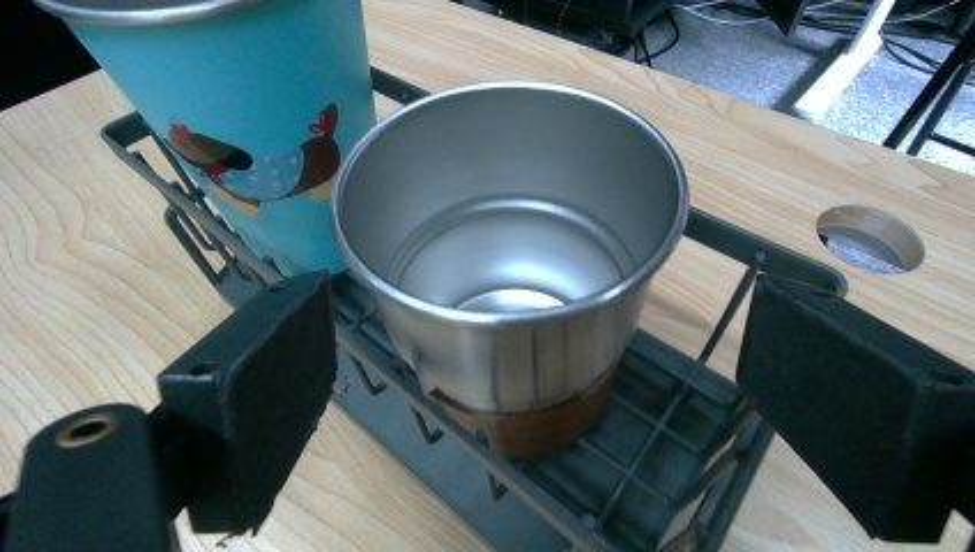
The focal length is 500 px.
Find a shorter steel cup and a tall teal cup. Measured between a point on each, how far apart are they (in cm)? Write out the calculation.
Shorter steel cup: pixel (513, 247), depth ≈ 17.9 cm
Tall teal cup: pixel (247, 113), depth ≈ 13.5 cm
Gap in the image plane ≈ 8.2 cm
Depth gap = 17.9 − 13.5 = 4.4 cm
Straight-line distance = √(gap in the image plane² + depth gap²) = √(8.2² + 4.4²) = 9.3 cm
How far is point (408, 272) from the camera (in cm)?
16.8
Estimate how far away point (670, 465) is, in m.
0.163
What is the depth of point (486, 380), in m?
0.119
